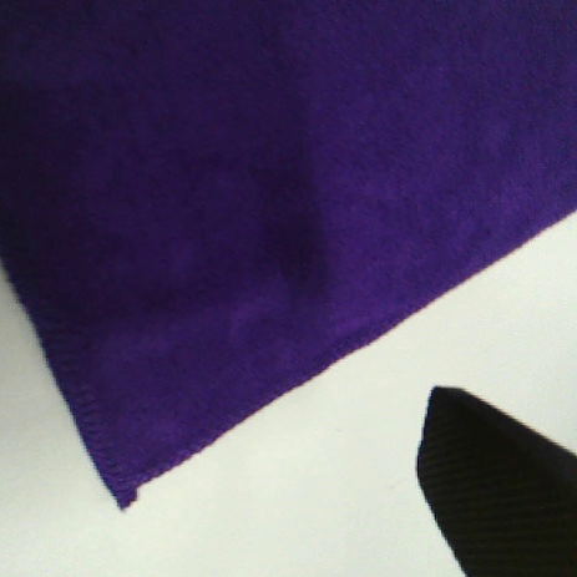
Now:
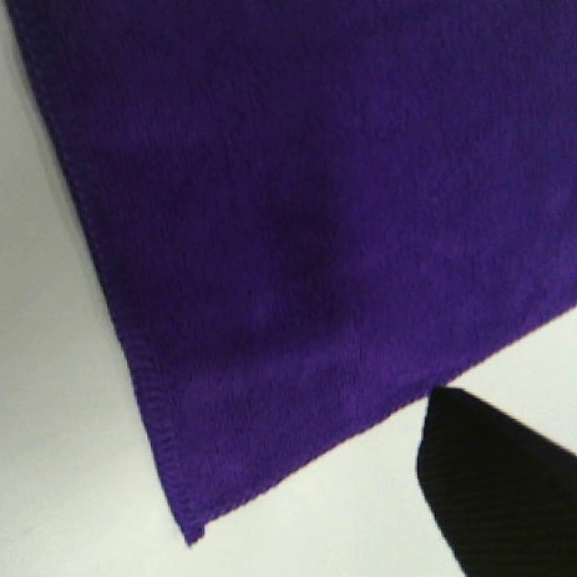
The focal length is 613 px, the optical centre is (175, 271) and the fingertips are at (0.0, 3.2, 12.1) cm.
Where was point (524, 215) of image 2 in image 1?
[461, 151]
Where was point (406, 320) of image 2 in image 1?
[340, 268]
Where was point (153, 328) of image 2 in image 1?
[57, 286]
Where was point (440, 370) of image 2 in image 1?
[380, 318]
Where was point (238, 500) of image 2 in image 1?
[172, 460]
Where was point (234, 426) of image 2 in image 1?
[161, 386]
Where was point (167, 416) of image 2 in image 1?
[84, 379]
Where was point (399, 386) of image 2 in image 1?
[337, 336]
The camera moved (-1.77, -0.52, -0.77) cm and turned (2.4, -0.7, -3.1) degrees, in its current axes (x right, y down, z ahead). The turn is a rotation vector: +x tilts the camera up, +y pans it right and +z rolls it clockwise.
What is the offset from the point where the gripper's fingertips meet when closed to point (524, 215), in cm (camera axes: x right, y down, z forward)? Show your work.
In image 1: (461, 151)
Lens distortion: small
With the camera's turn undone = (461, 151) rotated by (-2.4, 0.7, 3.1) degrees = (474, 193)
Disparity in x = 474 − 524 = -50 px
Pixels from centre = 474 − 175 = 299 px
Depth = (focal length × move right − pixels from centre × move ahead) / disparity = (613 × (-1.77) − 299 × (-0.77)) / (-50) = (-1085.01 − (-230.23)) / (-50) = -854.78 / (-50) = 17.1 cm
Right of the camera = (x − centre x) × depth / focal length = (524 − 175) × 17.1 / 613 = 9.7 cm
Down from the camera = (y − centre y) × depth / focal length = (215 − 271) × 17.1 / 613 = -1.6 cm
Offset = (right, down, depth) − fingertips = (9.7, -1.6, 17.1) − (0.0, 3.2, 12.1) = (9.7, -4.8, 5.0) cm
Between the fingers? no
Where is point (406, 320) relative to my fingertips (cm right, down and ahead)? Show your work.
In image 1: (340, 268)
Lens distortion: small
With the camera's turn undone = (340, 268) rotated by (-2.4, 0.7, 3.1) degrees = (347, 303)
Disparity in x = 347 − 406 = -59 px
Pixels from centre = 347 − 175 = 172 px
Depth = (focal length × move right − pixels from centre × move ahead) / disparity = (613 × (-1.77) − 172 × (-0.77)) / (-59) = (-1085.01 − (-132.44)) / (-59) = -952.57 / (-59) = 16.1 cm
Right of the camera = (x − centre x) × depth / focal length = (406 − 175) × 16.1 / 613 = 6.1 cm
Down from the camera = (y − centre y) × depth / focal length = (320 − 271) × 16.1 / 613 = 1.3 cm
Offset = (right, down, depth) − fingertips = (6.1, 1.3, 16.1) − (0.0, 3.2, 12.1) = (6.1, -1.9, 4.0) cm
Between the fingers? no
